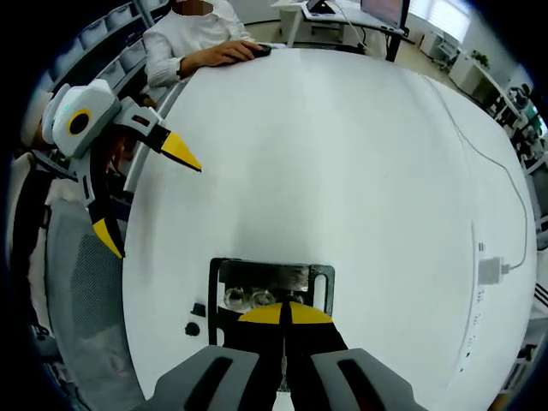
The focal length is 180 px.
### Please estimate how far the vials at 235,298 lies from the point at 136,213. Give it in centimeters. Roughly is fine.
Approximately 23 cm.

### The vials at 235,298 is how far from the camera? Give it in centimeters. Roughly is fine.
Looks like 14 cm.

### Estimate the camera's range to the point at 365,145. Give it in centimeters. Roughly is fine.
Roughly 22 cm.

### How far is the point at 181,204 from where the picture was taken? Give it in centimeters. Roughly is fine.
22 cm from the camera.

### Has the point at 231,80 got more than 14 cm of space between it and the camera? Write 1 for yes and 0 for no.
1

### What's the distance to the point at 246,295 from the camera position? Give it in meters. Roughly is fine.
It's about 0.14 m away.

